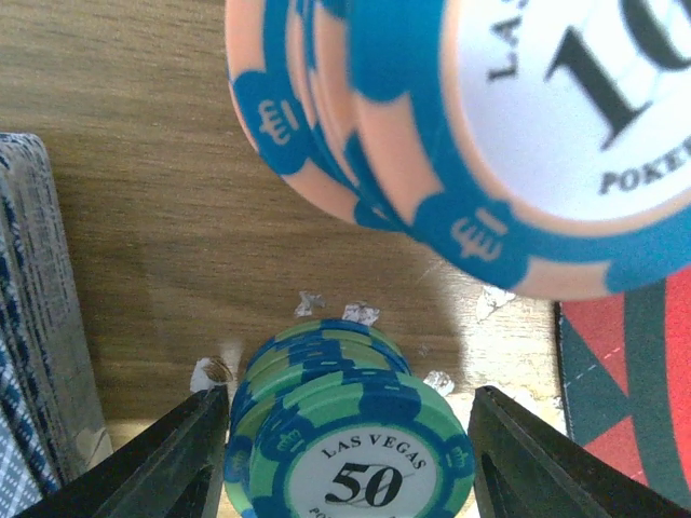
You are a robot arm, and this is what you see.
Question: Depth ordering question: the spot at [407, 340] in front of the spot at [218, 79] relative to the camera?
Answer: No

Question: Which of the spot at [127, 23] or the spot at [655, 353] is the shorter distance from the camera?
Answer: The closer one is the spot at [127, 23].

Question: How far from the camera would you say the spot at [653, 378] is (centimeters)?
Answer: Approximately 10.4 centimetres.

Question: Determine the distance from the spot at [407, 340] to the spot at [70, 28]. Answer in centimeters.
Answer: I get 8.5 centimetres.

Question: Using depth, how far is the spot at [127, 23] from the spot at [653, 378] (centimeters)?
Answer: 13.6 centimetres

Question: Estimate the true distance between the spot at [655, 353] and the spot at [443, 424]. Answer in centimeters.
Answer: That's roughly 6.7 centimetres.

